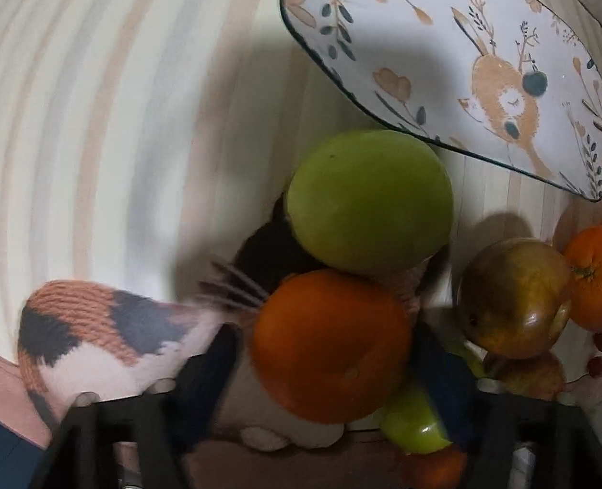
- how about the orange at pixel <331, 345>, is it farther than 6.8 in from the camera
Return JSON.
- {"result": false}
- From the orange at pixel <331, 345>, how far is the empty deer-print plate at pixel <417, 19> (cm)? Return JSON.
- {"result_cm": 13.5}
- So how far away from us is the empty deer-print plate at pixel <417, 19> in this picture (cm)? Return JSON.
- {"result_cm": 9.2}
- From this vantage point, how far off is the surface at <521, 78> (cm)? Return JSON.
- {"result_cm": 10.0}
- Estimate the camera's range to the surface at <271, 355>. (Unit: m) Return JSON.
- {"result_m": 0.088}
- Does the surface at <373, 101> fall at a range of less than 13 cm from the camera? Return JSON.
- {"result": true}
